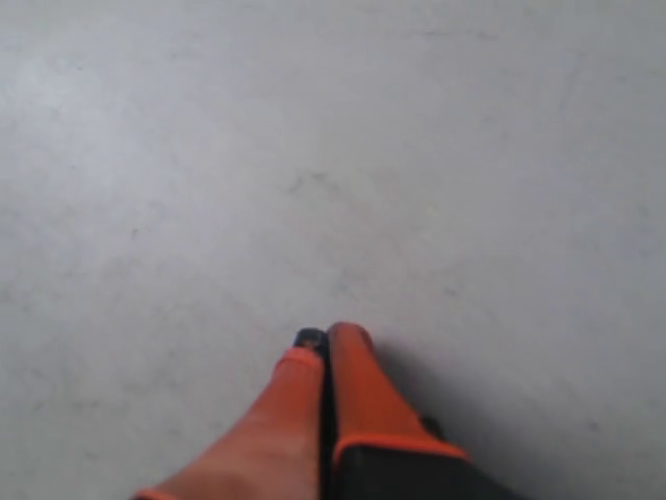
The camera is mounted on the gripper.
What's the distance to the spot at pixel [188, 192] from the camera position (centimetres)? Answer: approximately 14.8 centimetres
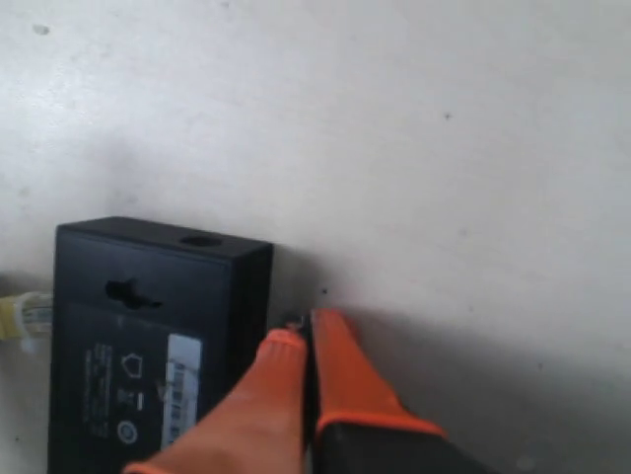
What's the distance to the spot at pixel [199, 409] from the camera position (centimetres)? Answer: approximately 11.1 centimetres
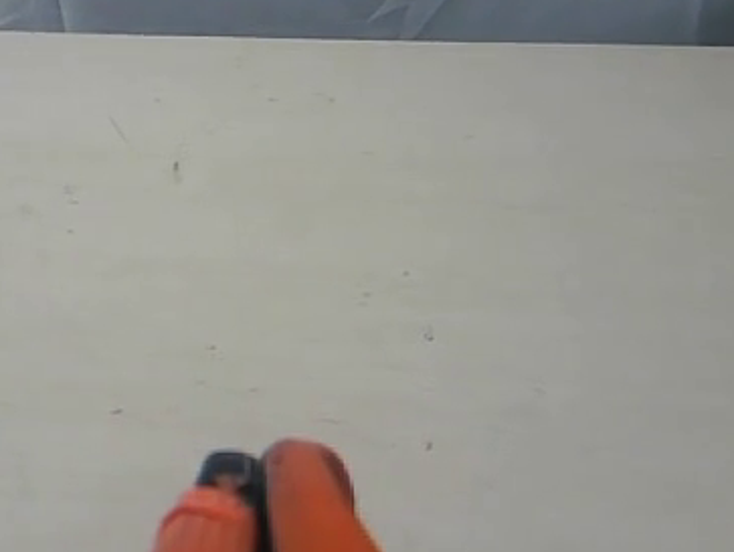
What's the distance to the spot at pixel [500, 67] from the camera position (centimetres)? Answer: approximately 64.4 centimetres
